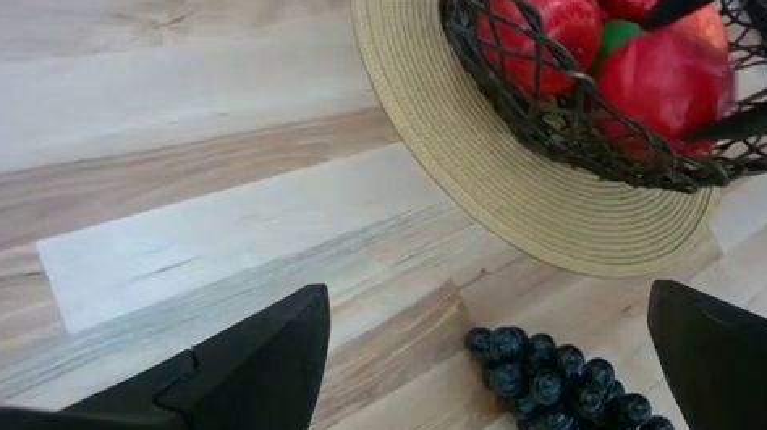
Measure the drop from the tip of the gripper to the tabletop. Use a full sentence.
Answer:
The fingertips are 0.182 meters off the tabletop.
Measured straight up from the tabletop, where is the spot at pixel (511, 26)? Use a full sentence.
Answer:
Relative to the tabletop, the height of the spot at pixel (511, 26) is 0.082 meters.
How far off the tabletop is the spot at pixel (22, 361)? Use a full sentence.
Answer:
Relative to the tabletop, the height of the spot at pixel (22, 361) is 0.000 meters.
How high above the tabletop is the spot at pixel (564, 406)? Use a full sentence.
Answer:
The spot at pixel (564, 406) is 0.044 meters above the tabletop.
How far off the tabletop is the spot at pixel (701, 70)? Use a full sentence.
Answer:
The spot at pixel (701, 70) is 0.120 meters above the tabletop.
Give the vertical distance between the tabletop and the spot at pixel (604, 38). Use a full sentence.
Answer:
The spot at pixel (604, 38) is 0.079 meters above the tabletop.
